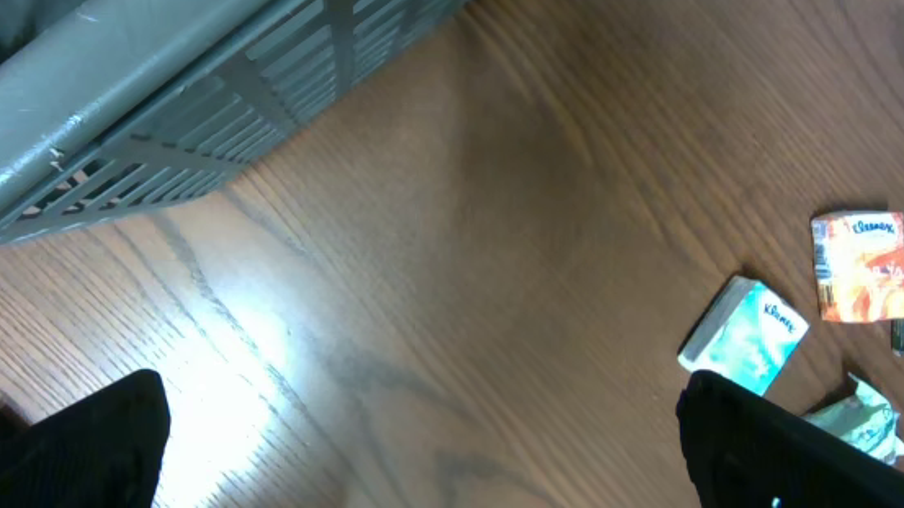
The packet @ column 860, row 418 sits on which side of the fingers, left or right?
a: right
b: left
a
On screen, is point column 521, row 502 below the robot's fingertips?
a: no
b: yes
b
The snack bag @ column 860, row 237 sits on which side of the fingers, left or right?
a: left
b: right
b
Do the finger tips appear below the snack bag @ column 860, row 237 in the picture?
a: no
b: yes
b
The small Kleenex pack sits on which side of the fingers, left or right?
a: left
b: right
b
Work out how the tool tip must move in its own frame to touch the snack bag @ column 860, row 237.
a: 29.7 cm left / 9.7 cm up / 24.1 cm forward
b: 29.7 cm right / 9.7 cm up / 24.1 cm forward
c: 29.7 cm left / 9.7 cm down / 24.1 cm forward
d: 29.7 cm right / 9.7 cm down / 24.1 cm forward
d
